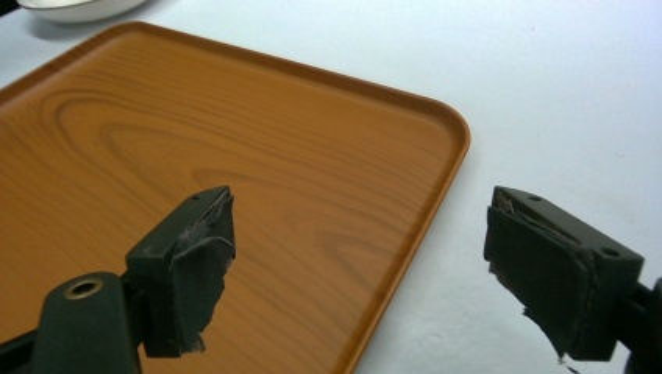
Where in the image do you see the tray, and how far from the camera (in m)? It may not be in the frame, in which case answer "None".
(x=194, y=117), 0.26 m
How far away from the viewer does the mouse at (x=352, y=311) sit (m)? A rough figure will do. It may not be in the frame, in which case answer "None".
None
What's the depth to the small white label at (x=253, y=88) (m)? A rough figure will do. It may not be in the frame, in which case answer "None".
None
